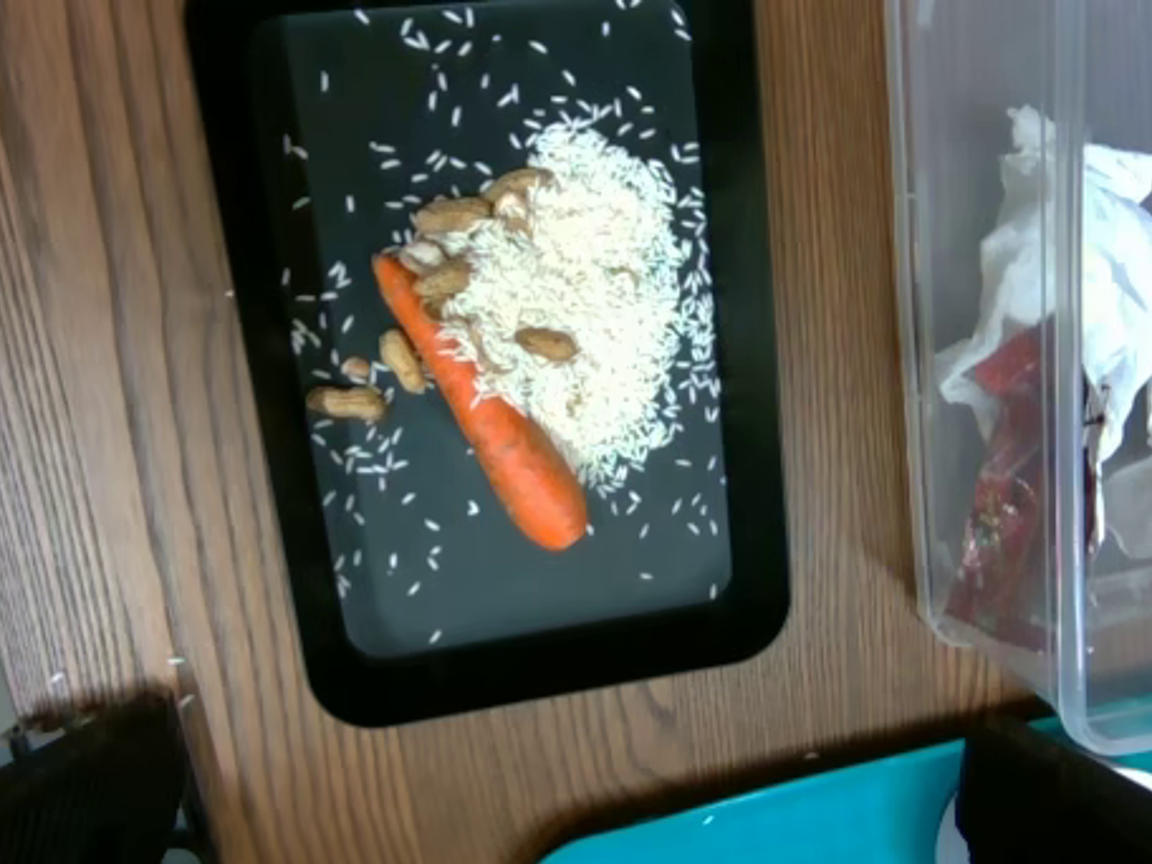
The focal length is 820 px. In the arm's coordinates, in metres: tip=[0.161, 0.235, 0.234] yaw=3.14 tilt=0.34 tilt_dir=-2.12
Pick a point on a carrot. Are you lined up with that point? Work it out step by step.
Carrot: at (534, 483)
Where the gripper would land: (463, 445)
Gap right in the picture ≈ 0.025 m
Gap up in the picture ≈ -0.012 m
Picture right, in the arm's axes = (cos(yaw), sin(yaw)) = (cos(3.14), sin(3.14)) = (-1.000, 0.002)
Picture up, in the arm's axes = (-sin(yaw), cos(yaw)) = (-0.002, -1.000)
Move = gap right × picture right + gap up × picture up = 0.025 × (-1.000, 0.002) + (-0.012) × (-0.002, -1.000) = (-0.025, 0.012) m
New position = tip + move = (0.161, 0.235) + (-0.025, 0.012) = (0.136, 0.247) m
Distance to move = √((-0.025)² + 0.012²) = 0.028 m
Lined up (within 0.02 m)? 0.028 ≥ 0.02, so no
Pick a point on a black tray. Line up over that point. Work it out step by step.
Black tray: at (617, 610)
Where the gripper would land: (463, 445)
Gap right in the picture ≈ 0.064 m
Gap up in the picture ≈ -0.073 m
Picture right, in the arm's axes = (cos(yaw), sin(yaw)) = (cos(3.14), sin(3.14)) = (-1.000, 0.002)
Picture up, in the arm's axes = (-sin(yaw), cos(yaw)) = (-0.002, -1.000)
Move = gap right × picture right + gap up × picture up = 0.064 × (-1.000, 0.002) + (-0.073) × (-0.002, -1.000) = (-0.064, 0.073) m
New position = tip + move = (0.161, 0.235) + (-0.064, 0.073) = (0.097, 0.308) m
Distance to move = √((-0.064)² + 0.073²) = 0.097 m
Lined up to begin with (within 0.02 m)? 0.097 ≥ 0.02, so no
